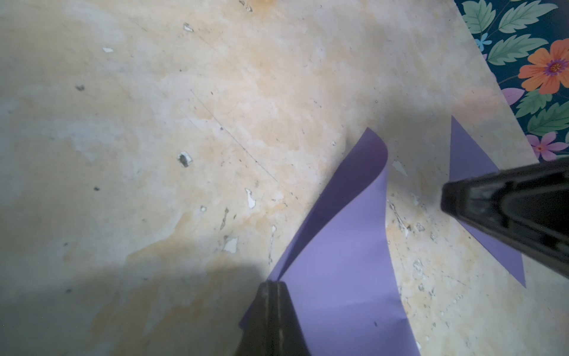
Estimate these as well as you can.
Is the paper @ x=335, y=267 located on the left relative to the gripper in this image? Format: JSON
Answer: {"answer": false}
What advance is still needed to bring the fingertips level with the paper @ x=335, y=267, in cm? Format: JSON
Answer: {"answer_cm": 0.9}
